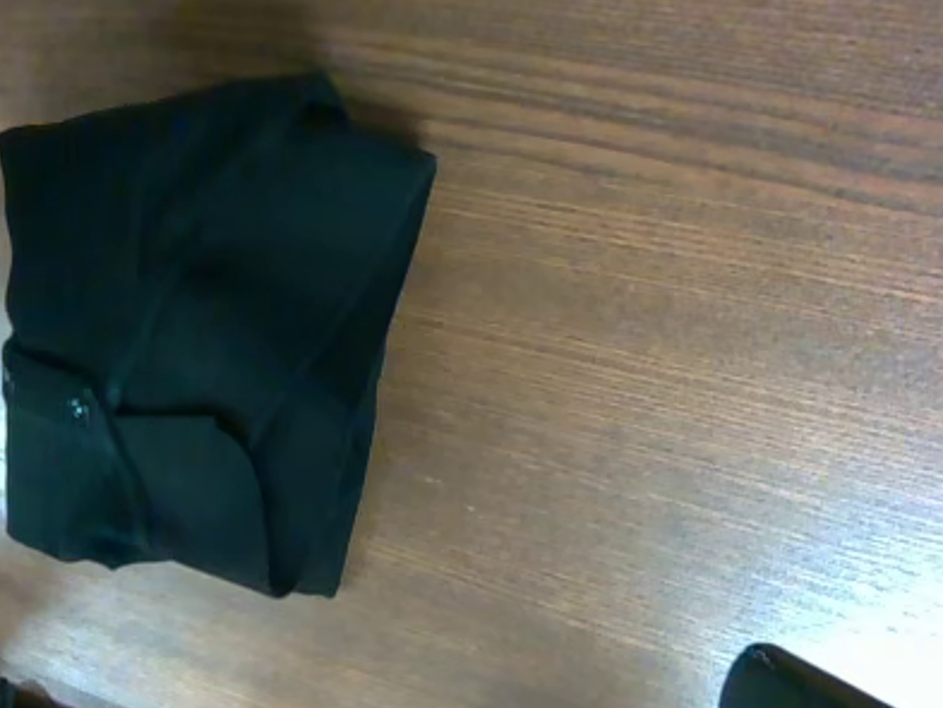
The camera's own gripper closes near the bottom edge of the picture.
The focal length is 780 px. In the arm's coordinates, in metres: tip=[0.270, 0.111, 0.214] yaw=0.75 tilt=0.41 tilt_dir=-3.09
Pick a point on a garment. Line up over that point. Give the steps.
Garment: at (214, 210)
Going straight down, the gripper lands at: (547, 396)
Error right in the picture ~ -0.121 m
Error up in the picture ~ 0.071 m
Picture right, in the arm's axes = (cos(yaw), sin(yaw)) = (cos(0.75), sin(0.75)) = (0.732, 0.682)
Picture up, in the arm's axes = (-sin(yaw), cos(yaw)) = (-0.682, 0.732)
Move = error right * picture right + error up * picture up = -0.121 * (0.732, 0.682) + 0.071 * (-0.682, 0.732) = (-0.137, -0.031) m
New position = tip + move = (0.270, 0.111) + (-0.137, -0.031) = (0.133, 0.080) m
Length of the move = sqrt((-0.137)**2 + (-0.031)**2) = 0.140 m
Lined up before the move (within 0.02 m)? 0.140 >= 0.02, so no
